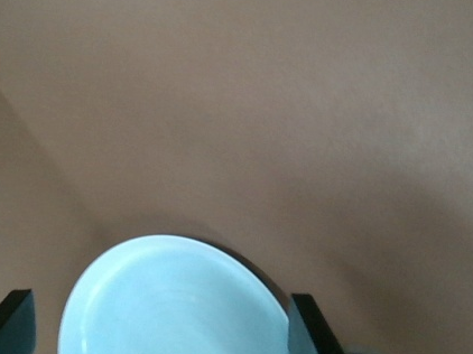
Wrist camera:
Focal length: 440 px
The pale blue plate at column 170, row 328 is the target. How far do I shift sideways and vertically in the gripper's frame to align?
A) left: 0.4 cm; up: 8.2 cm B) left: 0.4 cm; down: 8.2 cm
B)
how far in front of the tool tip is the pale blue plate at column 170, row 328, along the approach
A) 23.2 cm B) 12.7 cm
B)
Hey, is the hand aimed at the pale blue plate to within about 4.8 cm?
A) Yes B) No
B)
